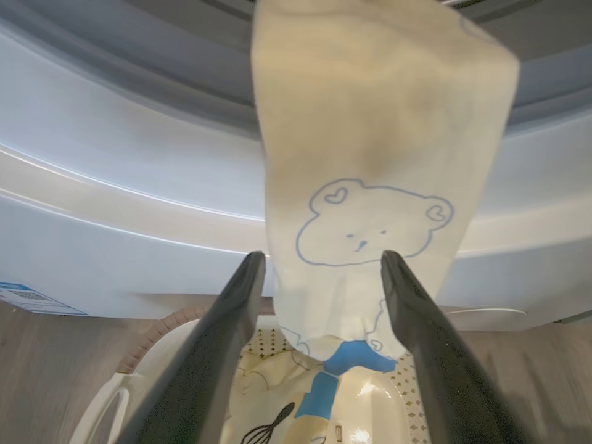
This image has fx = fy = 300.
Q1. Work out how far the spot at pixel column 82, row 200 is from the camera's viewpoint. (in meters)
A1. 0.160

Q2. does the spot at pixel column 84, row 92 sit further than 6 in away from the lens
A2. nope

